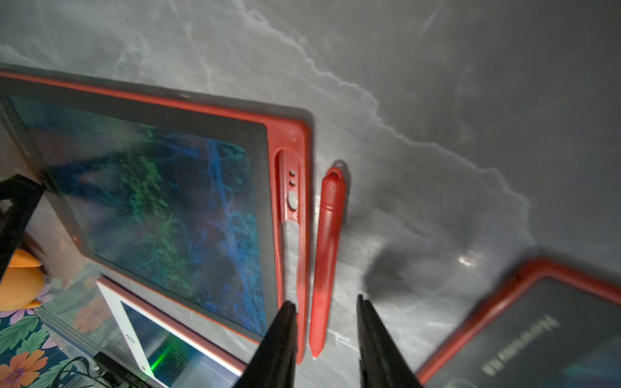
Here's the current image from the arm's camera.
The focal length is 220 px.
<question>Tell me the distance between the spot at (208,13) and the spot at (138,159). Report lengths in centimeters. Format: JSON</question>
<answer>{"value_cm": 7.7}</answer>
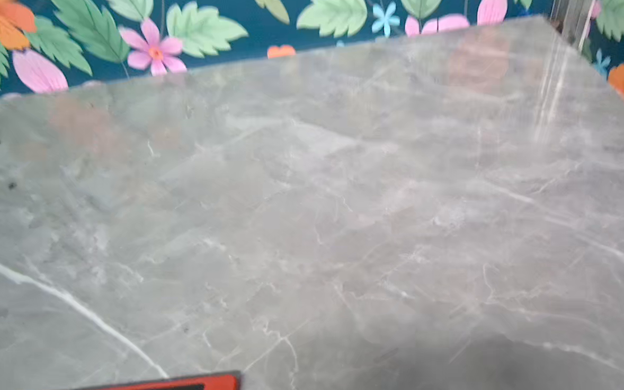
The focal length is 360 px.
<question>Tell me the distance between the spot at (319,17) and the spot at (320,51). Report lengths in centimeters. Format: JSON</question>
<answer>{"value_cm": 3.1}</answer>
